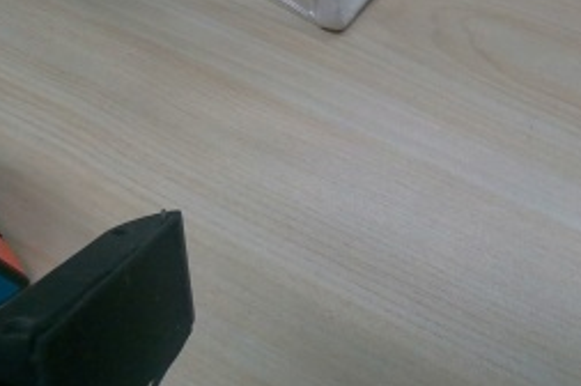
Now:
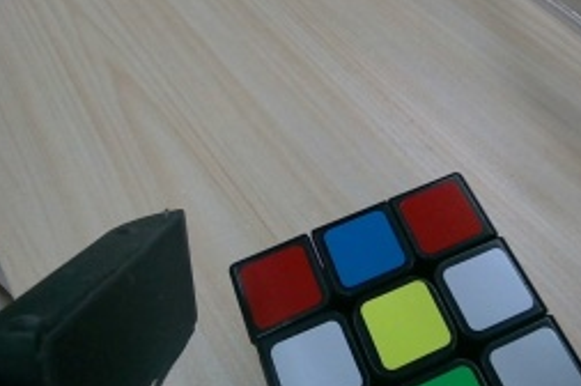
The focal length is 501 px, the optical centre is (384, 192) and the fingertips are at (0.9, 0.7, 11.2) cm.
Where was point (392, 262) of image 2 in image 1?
out of view
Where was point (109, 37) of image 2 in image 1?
out of view
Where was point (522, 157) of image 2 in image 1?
[44, 45]
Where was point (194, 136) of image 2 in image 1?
out of view
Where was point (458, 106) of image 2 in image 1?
out of view
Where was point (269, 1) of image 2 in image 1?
out of view
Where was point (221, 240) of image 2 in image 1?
out of view
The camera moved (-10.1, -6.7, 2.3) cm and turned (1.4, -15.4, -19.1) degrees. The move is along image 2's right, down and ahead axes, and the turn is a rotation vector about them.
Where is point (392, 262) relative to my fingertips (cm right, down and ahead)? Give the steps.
In image 1: out of view, so can't triangulate
Estimated depth ≈ 10.5 cm
Right of the camera = (x - centre x) × depth / focal length = (392 - 384) × 10.5 / 501 = 0.2 cm
Down from the camera = (y - centre y) × depth / focal length = (262 - 192) × 10.5 / 501 = 1.5 cm
Offset = (right, down, depth) - fingertips = (0.2, 1.5, 10.5) - (0.9, 0.7, 11.2) = (-0.7, 0.8, -0.7) cm
Between the fingers? yes
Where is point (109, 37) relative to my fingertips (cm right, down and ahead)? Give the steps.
In image 1: out of view, so can't triangulate
Estimated depth ≈ 22.6 cm
Right of the camera ≈ -12.6 cm
Down from the camera ≈ -7.0 cm
Offset = (right, down, depth) - fingertips = (-12.6, -7.0, 22.6) - (0.9, 0.7, 11.2) = (-13.5, -7.7, 11.4) cm
Between the fingers? no
